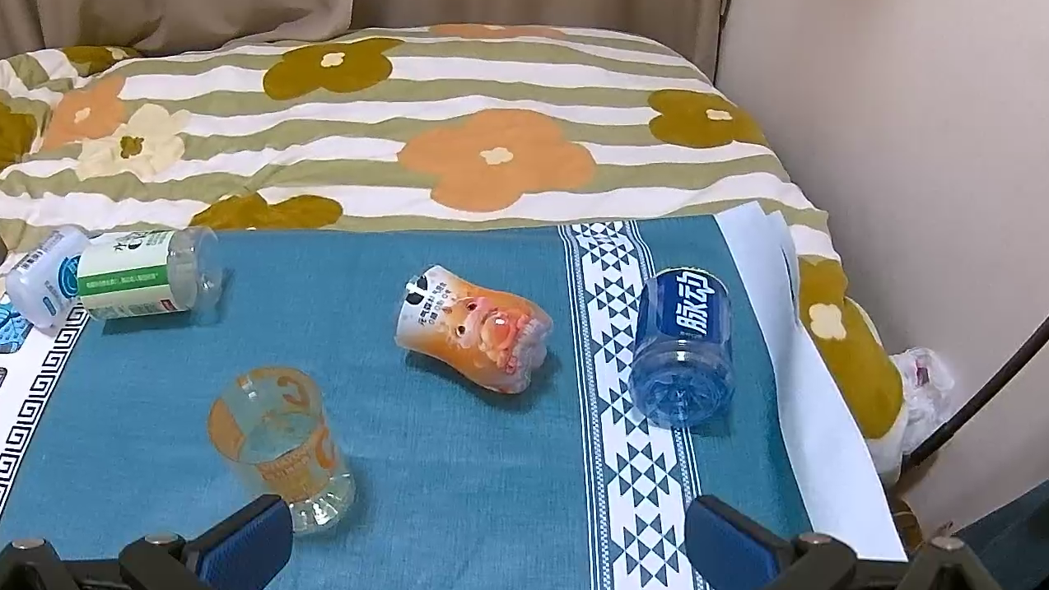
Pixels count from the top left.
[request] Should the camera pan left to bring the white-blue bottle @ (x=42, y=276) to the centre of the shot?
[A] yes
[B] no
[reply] [A]
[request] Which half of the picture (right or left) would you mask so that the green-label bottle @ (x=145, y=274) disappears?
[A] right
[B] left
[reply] [B]
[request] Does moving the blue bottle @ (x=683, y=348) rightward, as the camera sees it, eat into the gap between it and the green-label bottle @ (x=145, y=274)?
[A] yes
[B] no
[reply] [B]
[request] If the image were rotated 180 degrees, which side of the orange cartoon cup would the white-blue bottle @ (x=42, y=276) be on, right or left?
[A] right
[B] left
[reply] [A]
